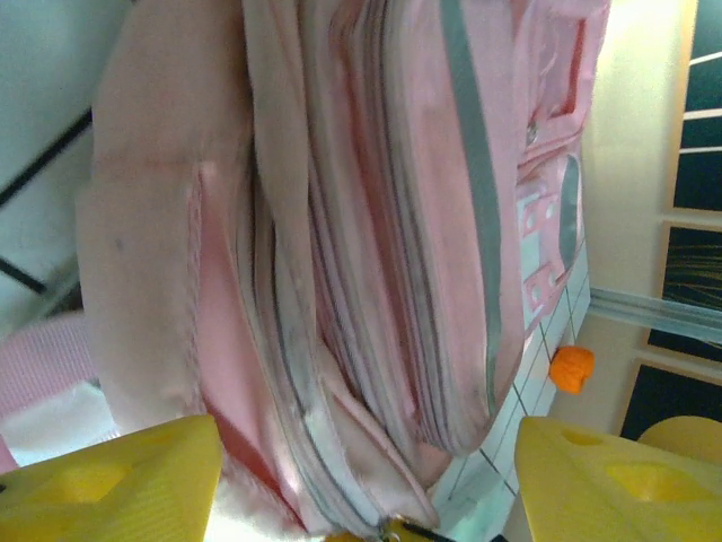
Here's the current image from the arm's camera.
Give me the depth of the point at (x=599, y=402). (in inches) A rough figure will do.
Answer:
32 inches.
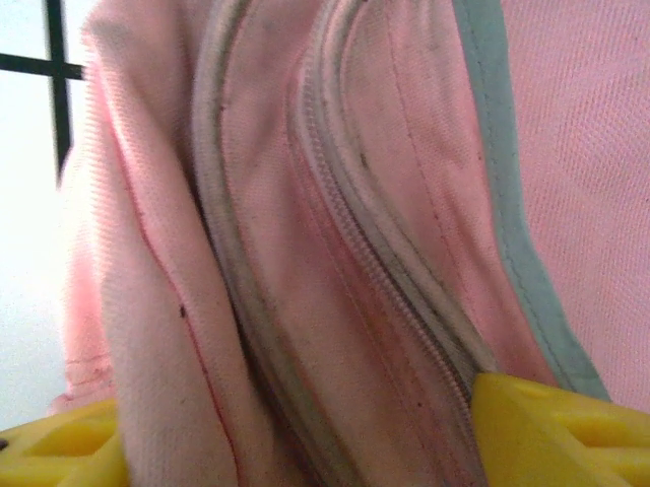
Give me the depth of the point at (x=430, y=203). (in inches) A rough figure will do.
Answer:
4 inches.
